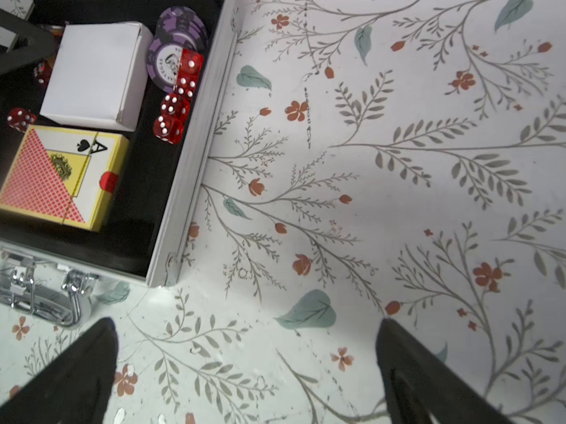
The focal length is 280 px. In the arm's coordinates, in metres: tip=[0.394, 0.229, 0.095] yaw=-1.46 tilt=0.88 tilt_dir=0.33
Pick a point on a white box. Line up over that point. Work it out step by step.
White box: at (98, 79)
Where the gripper would land: (282, 321)
Error right in the picture ≈ -0.126 m
Error up in the picture ≈ 0.155 m
Picture right, in the arm's axes = (cos(yaw), sin(yaw)) = (cos(-1.46), sin(-1.46)) = (0.111, -0.994)
Picture up, in the arm's axes = (-sin(yaw), cos(yaw)) = (0.994, 0.111)
Move = error right * picture right + error up * picture up = -0.126 * (0.111, -0.994) + 0.155 * (0.994, 0.111) = (0.140, 0.142) m
New position = tip + move = (0.394, 0.229) + (0.140, 0.142) = (0.534, 0.371) m
Distance to move = sqrt(0.140^2 + 0.142^2) = 0.199 m
Lined up to begin with (within 0.02 m)? 0.199 >= 0.02, so no
